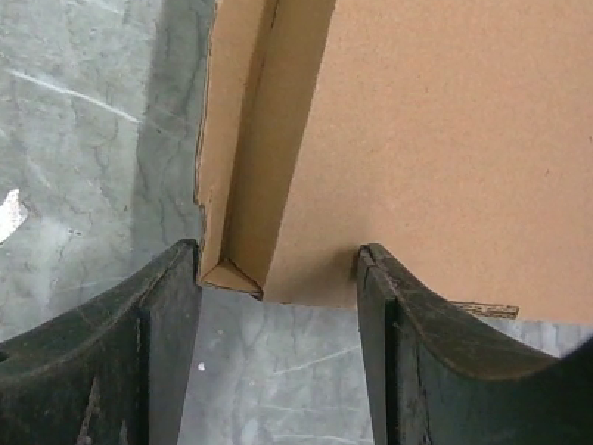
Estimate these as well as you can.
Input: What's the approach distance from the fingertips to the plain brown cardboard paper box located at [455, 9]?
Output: 4.5 centimetres
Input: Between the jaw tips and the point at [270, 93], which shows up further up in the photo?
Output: the point at [270, 93]
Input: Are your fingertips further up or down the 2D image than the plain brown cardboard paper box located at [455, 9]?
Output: down
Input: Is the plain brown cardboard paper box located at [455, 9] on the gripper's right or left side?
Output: right
